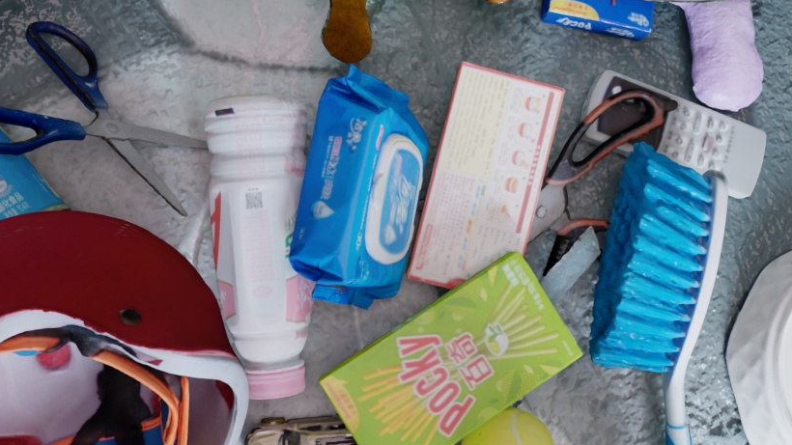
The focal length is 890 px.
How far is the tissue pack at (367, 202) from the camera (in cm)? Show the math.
Opposite edges: (378, 77), (334, 303)
True size across the line of sight ≈ 15.3 cm
Size in the image = sqrt((378 - 334)^2 + (303 - 77)^2) = 230 px
Distance = focal length * true size / size in the image = 890 * 15.3 / 230 = 59.2 cm
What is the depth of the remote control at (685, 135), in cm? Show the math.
Opposite edges: (587, 98), (760, 169)
True size across the line of sight ≈ 14.6 cm
Size in the image = sqrt((760 - 587)^2 + (169 - 98)^2) = 187 px
Distance = focal length * true size / size in the image = 890 * 14.6 / 187 = 69.5 cm
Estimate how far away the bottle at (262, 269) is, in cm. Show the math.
Opposite edges: (255, 96), (266, 400)
True size across the line of sight ≈ 20.2 cm
Size in the image = sqrt((266 - 255)^2 + (400 - 96)^2) = 304 px
Distance = focal length * true size / size in the image = 890 * 20.2 / 304 = 59.1 cm
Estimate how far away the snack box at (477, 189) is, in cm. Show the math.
Opposite edges: (508, 73), (455, 286)
True size across the line of sight ≈ 15.5 cm
Size in the image = sqrt((508 - 455)^2 + (286 - 73)^2) = 219 px
Distance = focal length * true size / size in the image = 890 * 15.5 / 219 = 63.0 cm
